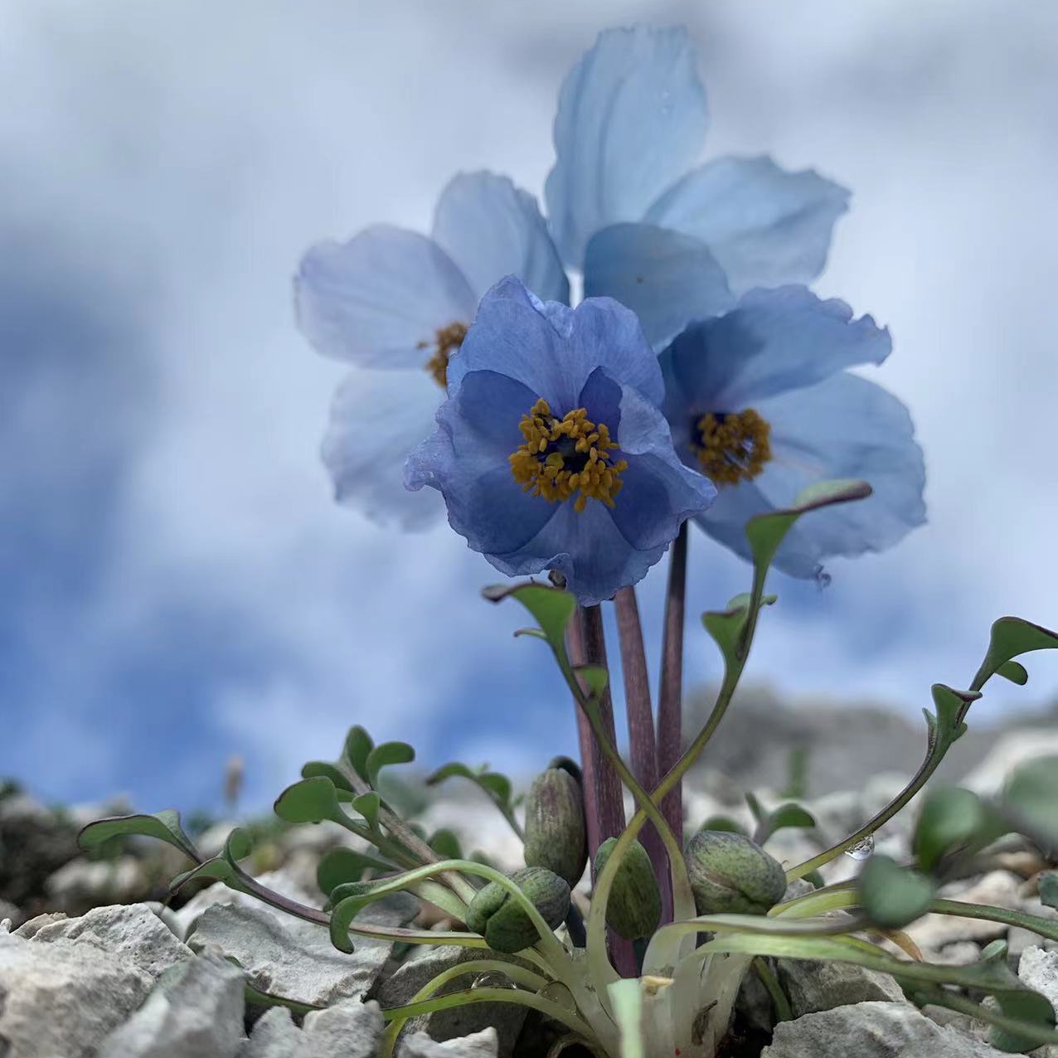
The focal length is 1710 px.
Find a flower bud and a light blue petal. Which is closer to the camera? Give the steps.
Flower bud: at (556, 824), depth ≈ 23.1 cm
Light blue petal: at (623, 131), depth ≈ 26.5 cm
Depths: 23.1 < 26.5
Answer: flower bud
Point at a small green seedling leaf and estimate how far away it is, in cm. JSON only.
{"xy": [802, 505], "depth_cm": 19.9}
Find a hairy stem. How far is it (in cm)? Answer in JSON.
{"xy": [608, 771], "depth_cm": 23.1}
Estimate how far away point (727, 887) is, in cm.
21.3
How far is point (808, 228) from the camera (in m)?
0.27
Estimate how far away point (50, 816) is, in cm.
39.2
